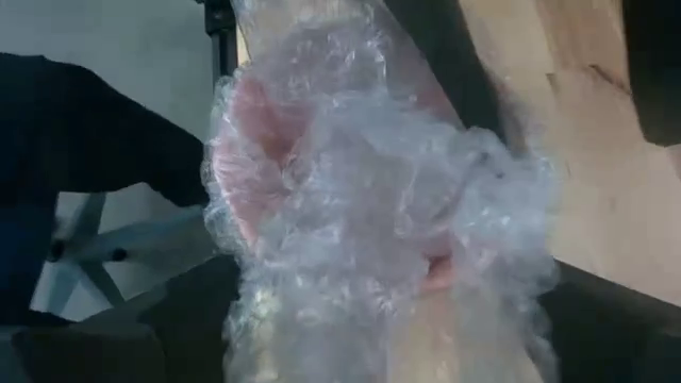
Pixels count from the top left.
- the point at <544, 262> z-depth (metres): 0.086
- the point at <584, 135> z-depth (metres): 0.179
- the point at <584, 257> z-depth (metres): 0.167
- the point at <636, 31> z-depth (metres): 0.078
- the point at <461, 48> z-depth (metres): 0.087
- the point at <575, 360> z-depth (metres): 0.073
